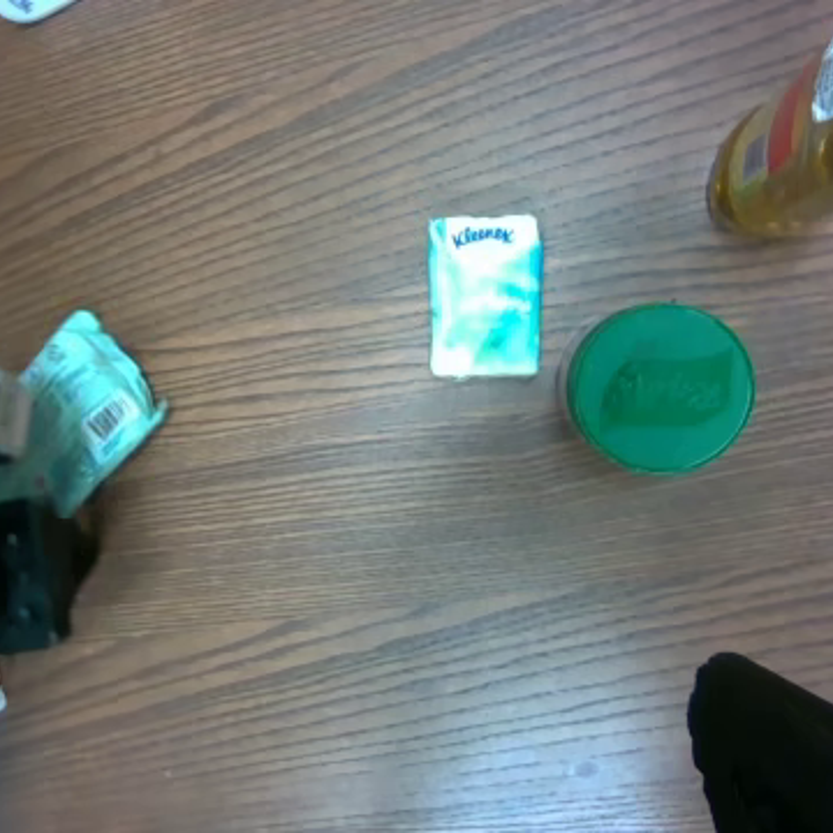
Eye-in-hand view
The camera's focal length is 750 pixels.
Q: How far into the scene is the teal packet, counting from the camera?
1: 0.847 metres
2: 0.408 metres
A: 2: 0.408 metres
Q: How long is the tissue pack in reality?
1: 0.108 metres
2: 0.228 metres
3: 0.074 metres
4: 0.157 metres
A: 3: 0.074 metres
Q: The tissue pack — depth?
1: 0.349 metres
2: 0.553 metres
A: 1: 0.349 metres
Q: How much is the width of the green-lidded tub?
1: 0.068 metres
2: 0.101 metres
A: 1: 0.068 metres
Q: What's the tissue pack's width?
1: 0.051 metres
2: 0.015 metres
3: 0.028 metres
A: 1: 0.051 metres
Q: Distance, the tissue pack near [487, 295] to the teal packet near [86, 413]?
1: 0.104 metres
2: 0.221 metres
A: 2: 0.221 metres
